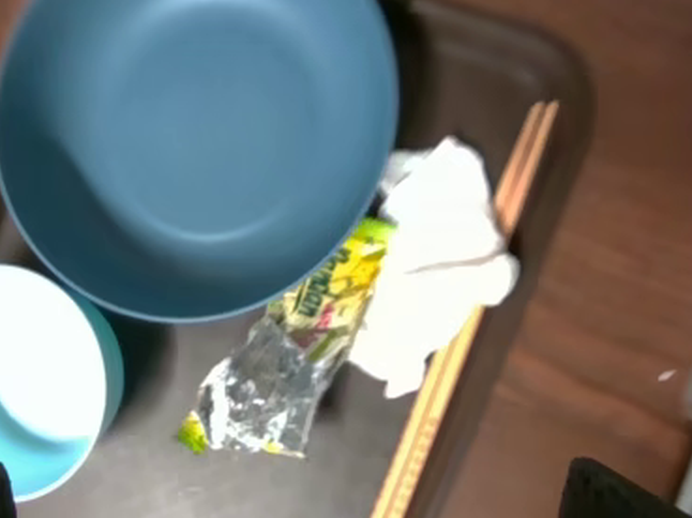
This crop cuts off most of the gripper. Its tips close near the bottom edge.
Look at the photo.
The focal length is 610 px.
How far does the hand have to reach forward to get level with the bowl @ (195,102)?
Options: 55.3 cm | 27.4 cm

27.4 cm

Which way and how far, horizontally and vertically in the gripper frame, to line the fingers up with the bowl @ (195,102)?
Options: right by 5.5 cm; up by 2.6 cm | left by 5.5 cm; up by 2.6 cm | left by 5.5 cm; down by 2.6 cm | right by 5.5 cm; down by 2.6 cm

left by 5.5 cm; up by 2.6 cm

